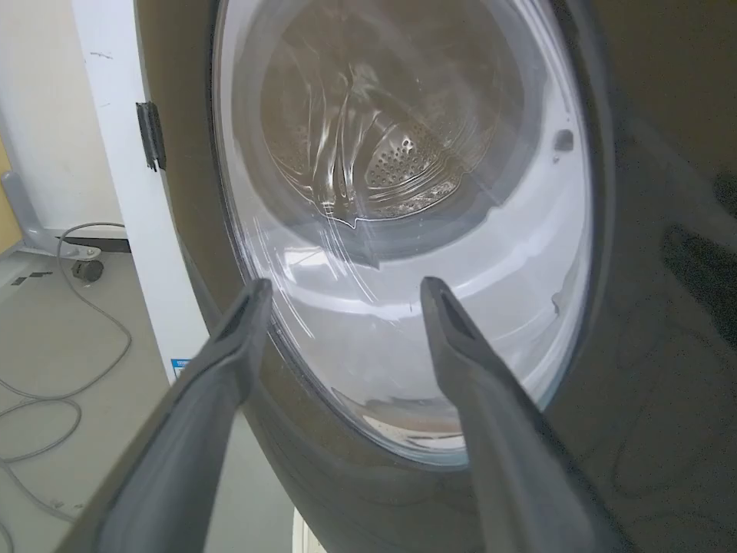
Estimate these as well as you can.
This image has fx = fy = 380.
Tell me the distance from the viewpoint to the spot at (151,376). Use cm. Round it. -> 68
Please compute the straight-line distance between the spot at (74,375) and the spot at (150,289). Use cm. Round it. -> 37
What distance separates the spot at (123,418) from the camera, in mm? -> 611
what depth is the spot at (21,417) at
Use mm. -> 588
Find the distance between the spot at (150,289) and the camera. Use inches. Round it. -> 19
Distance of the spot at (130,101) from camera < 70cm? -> Yes
